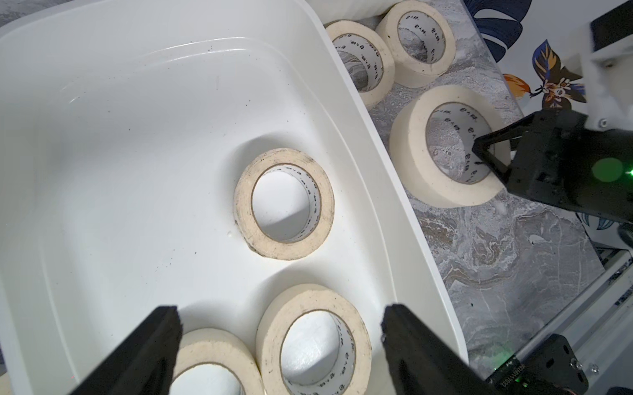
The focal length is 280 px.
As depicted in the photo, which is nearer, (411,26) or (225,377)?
(225,377)

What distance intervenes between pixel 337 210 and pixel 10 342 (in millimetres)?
304

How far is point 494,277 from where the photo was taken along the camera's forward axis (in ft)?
1.42

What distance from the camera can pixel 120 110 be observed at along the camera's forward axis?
0.28 meters

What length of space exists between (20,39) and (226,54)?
0.20 metres

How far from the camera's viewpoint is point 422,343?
84 mm

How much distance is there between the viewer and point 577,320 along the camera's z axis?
470 mm

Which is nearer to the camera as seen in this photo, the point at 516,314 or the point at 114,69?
the point at 114,69

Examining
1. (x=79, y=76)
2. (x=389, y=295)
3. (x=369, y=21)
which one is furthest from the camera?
(x=369, y=21)

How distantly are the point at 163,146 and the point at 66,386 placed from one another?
0.686 feet

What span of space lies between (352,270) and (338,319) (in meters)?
0.06

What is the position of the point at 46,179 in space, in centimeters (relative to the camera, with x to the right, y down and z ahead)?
(-26.6, -1.5, 24.5)

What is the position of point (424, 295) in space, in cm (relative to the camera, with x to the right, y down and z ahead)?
(10.5, 8.9, 31.0)

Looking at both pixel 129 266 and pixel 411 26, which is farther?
pixel 411 26

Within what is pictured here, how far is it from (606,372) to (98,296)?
0.66 metres

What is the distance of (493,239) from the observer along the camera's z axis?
440mm

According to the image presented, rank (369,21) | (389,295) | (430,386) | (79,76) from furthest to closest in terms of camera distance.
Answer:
(369,21)
(389,295)
(79,76)
(430,386)

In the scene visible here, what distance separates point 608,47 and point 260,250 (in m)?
0.32

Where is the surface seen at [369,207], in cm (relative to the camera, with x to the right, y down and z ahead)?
(5.8, 0.9, 33.3)

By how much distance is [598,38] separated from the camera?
0.23 metres

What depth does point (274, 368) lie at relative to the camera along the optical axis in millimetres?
281

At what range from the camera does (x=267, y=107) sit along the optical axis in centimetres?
34.4

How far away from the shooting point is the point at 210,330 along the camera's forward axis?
0.28 meters
